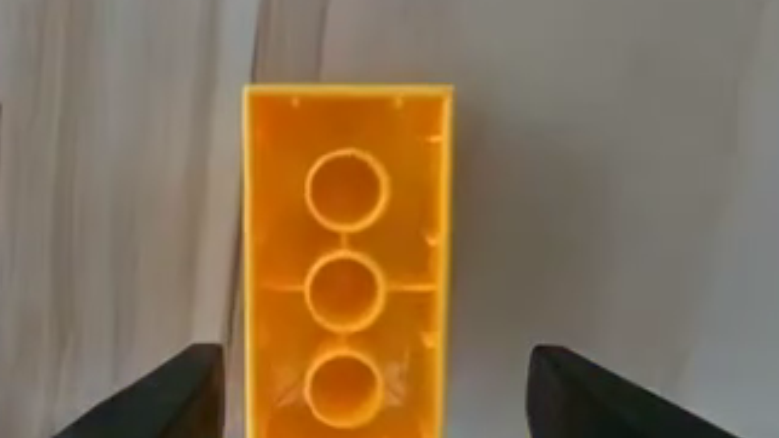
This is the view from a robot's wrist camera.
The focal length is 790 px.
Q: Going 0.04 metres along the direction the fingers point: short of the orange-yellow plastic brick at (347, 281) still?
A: no
